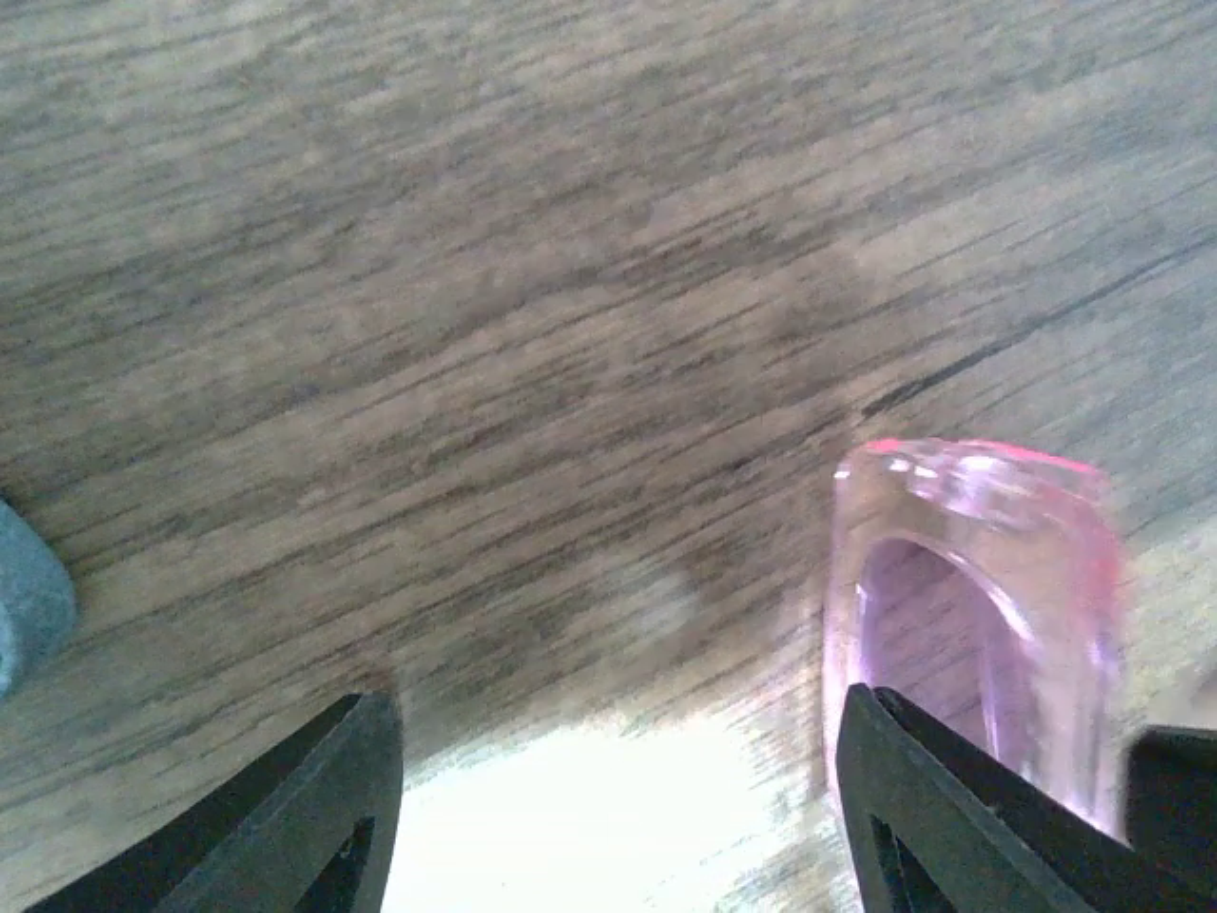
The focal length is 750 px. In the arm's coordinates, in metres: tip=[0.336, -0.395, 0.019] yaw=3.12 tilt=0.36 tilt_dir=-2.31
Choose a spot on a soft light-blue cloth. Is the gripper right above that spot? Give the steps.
Soft light-blue cloth: at (35, 584)
Spot straight below the gripper: (604, 700)
Offset right in the image ≈ -0.063 m
Offset up in the image ≈ 0.026 m
Image right, in the arm's axes = (cos(yaw), sin(yaw)) = (cos(3.12), sin(3.12)) = (-1.000, 0.022)
Image up, in the arm's axes = (-sin(yaw), cos(yaw)) = (-0.022, -1.000)
Move = offset right × image right + offset up × image up = -0.063 × (-1.000, 0.022) + 0.026 × (-0.022, -1.000) = (0.062, -0.027) m
New position = tip + move = (0.336, -0.395) + (0.062, -0.027) = (0.398, -0.422) m
Distance to move = √(0.062² + (-0.027)²) = 0.068 m
Lined up (within 0.02 m)? 0.068 ≥ 0.02, so no
